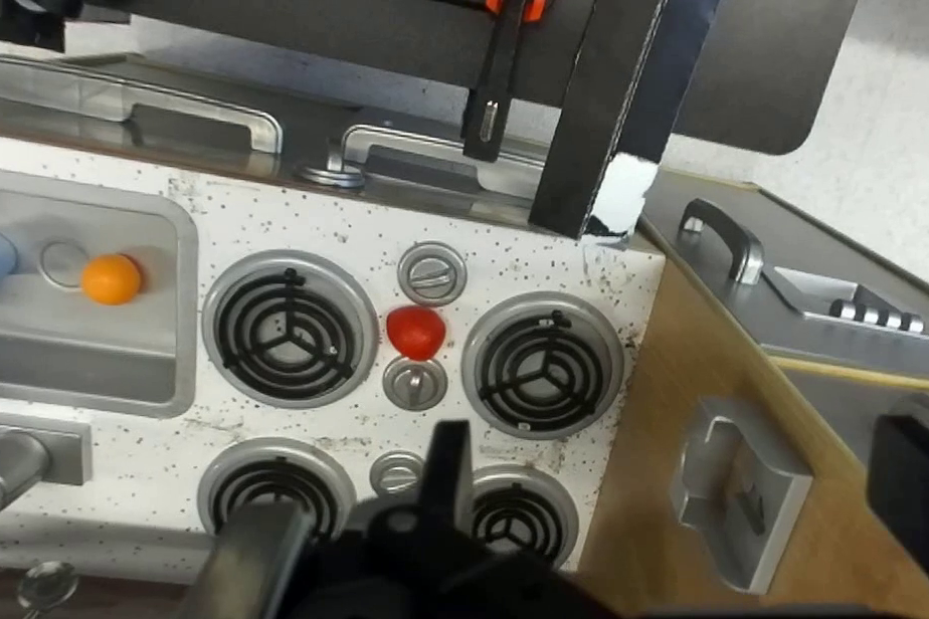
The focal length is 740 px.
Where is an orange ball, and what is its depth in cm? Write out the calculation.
Location: (110, 274)
Endpoints: (111, 254), (111, 304)
Apparent span = 304 − 254 = 50 px
Real span ≈ 4.0 cm
Depth = focal length × real span / apparent span = 740 × 4.0 / 50 = 59.2 cm
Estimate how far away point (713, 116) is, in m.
0.43
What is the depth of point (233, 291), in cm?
55.2
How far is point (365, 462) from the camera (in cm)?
62.9
